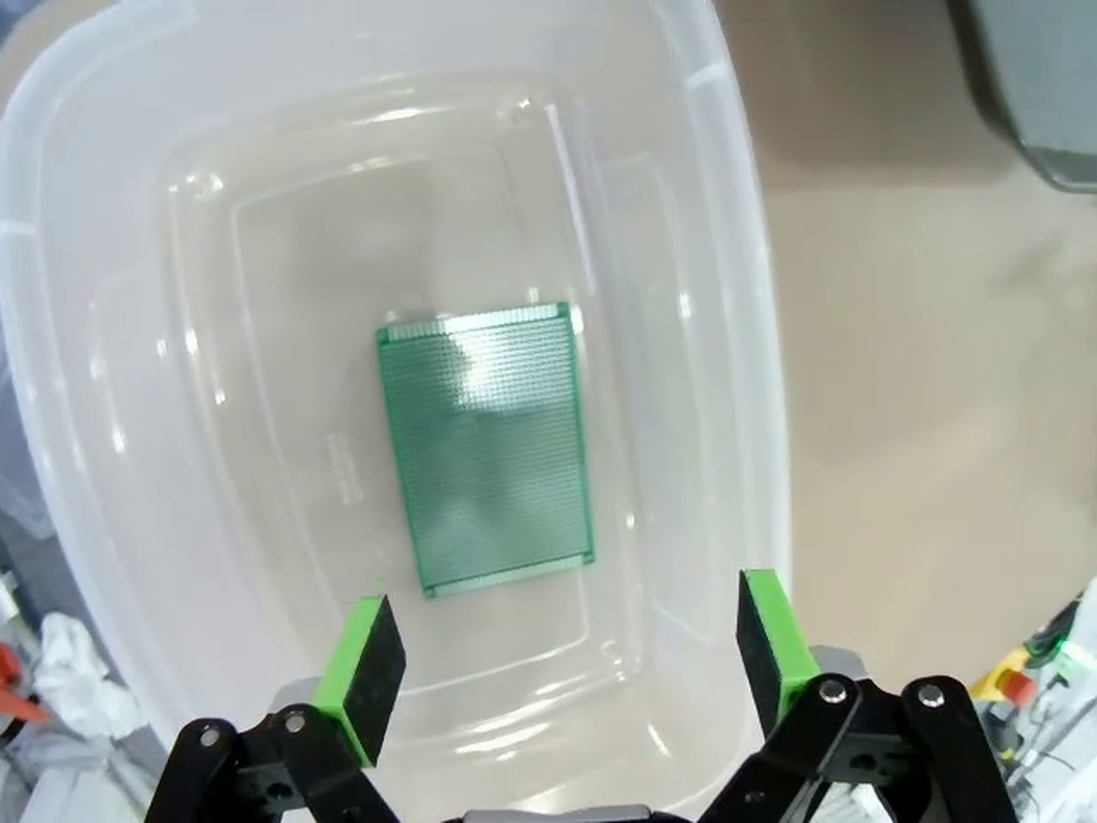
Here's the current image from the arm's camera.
In the real world, how wide is the PCB at (489,450) in m? Round it.
Answer:
0.08
Of the PCB at (489,450) and the box at (103,568), which is a longer way from the camera?
Answer:
PCB
